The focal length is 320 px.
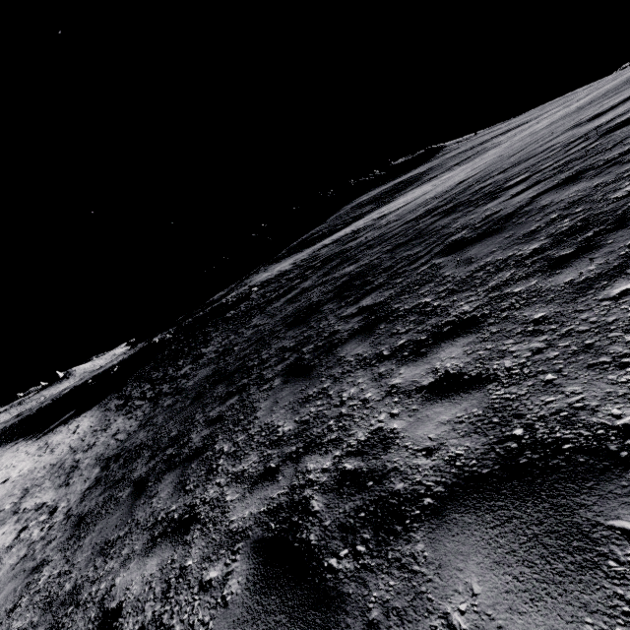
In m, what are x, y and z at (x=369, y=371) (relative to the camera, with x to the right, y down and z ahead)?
(0.74, 0.77, 4.27)

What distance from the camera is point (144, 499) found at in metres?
5.82

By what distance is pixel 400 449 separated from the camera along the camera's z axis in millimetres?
2576

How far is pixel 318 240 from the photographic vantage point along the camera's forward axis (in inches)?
1775

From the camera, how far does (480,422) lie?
227 cm

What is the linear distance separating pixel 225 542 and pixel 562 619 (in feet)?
9.15

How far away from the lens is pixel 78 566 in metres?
5.17

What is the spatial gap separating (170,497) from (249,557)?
3.16 metres

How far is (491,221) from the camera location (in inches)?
244

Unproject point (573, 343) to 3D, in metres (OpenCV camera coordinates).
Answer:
(1.92, 0.21, 2.34)

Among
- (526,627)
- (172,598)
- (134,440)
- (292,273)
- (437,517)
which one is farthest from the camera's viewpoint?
(292,273)

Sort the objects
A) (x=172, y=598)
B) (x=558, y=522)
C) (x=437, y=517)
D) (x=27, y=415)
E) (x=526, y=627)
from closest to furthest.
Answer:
(x=526, y=627), (x=558, y=522), (x=437, y=517), (x=172, y=598), (x=27, y=415)

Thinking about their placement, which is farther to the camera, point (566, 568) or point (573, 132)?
point (573, 132)

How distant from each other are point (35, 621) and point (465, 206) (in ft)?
39.2

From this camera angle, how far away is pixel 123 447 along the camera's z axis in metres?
11.6

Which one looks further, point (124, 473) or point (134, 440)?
point (134, 440)

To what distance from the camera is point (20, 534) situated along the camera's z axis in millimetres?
9156

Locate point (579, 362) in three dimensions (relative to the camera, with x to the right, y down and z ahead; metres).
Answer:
(1.81, 0.33, 2.15)

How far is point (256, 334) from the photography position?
1357 cm

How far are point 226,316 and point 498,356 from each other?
2439 centimetres

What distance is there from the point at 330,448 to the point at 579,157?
7.39 meters

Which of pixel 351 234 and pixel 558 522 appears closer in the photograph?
pixel 558 522

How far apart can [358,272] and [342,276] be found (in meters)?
1.48
